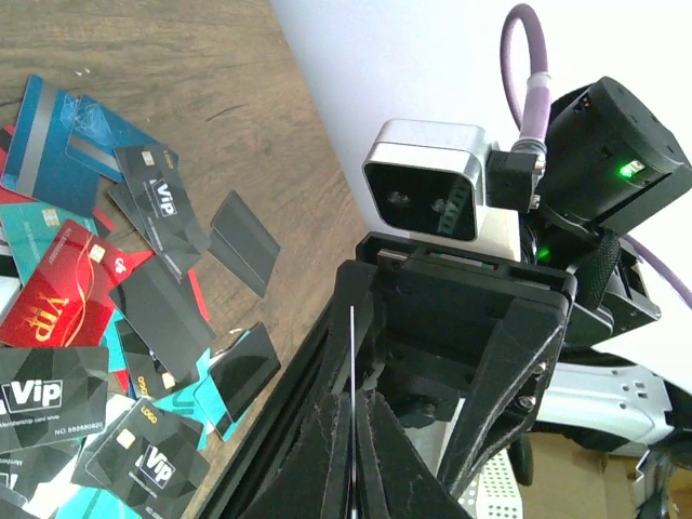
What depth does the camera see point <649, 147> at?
That's 18.3 cm.
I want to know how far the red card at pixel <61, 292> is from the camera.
About 26.0 cm from the camera.
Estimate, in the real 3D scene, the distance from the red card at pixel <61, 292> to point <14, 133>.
It comes to 10.2 cm.
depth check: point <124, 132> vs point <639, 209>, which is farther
I'd go with point <124, 132>.
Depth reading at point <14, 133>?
25.7 cm or so.
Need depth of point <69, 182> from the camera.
28.0 cm or so.
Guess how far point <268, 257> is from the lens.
The depth is 45.2 cm.
